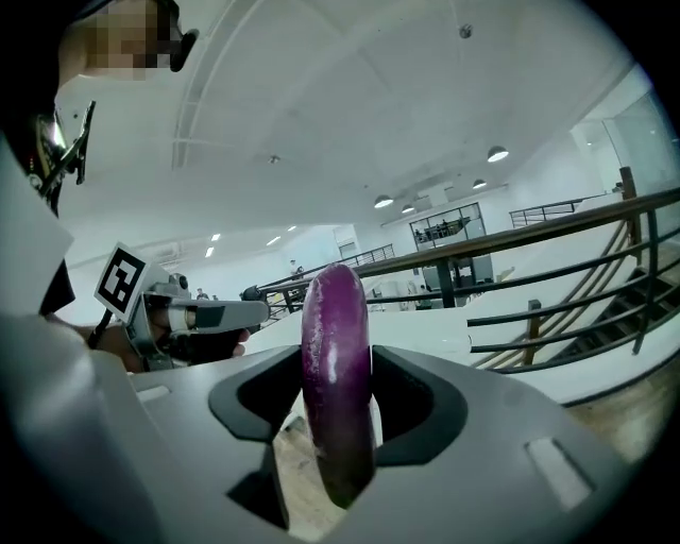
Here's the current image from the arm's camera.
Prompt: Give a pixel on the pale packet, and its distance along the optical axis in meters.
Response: pale packet not visible

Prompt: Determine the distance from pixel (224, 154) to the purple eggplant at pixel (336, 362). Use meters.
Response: 3.11

